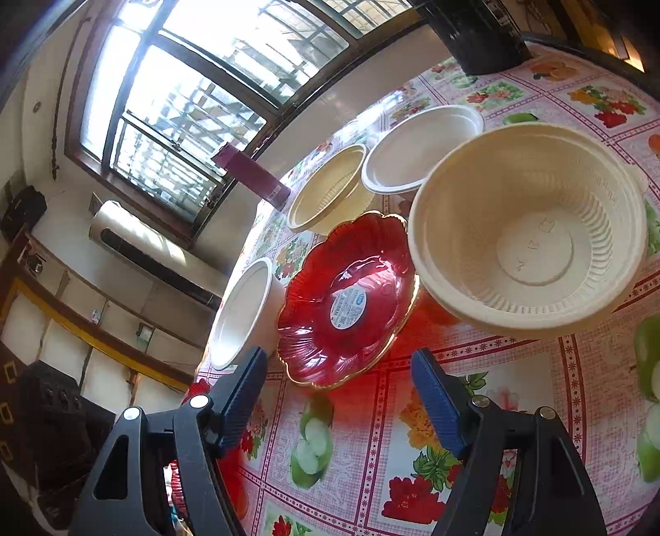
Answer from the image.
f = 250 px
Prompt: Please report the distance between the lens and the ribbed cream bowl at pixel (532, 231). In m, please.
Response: 0.132 metres.

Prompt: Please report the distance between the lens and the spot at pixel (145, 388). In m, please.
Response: 1.507 metres.

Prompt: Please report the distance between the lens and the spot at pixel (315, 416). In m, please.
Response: 0.193 metres.

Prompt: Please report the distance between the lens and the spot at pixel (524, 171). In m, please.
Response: 0.132 metres.

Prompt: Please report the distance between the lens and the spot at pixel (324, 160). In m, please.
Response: 0.550 metres.

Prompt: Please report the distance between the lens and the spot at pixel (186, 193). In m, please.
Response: 1.696 metres.

